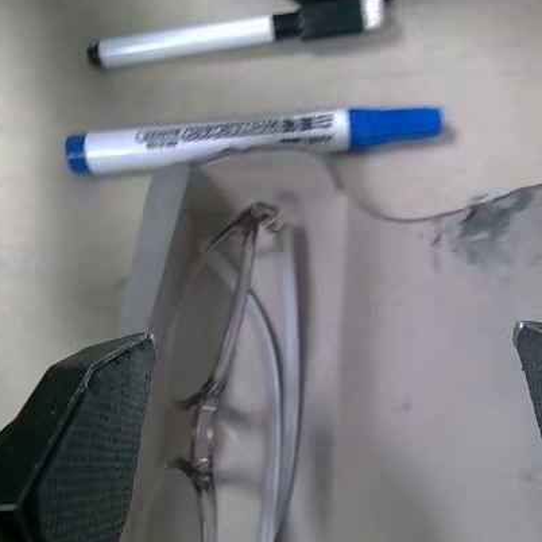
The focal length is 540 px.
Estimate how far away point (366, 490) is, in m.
0.149
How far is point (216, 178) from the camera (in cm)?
16.9
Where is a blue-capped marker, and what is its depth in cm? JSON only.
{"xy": [151, 147], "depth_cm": 18.7}
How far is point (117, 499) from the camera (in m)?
0.079
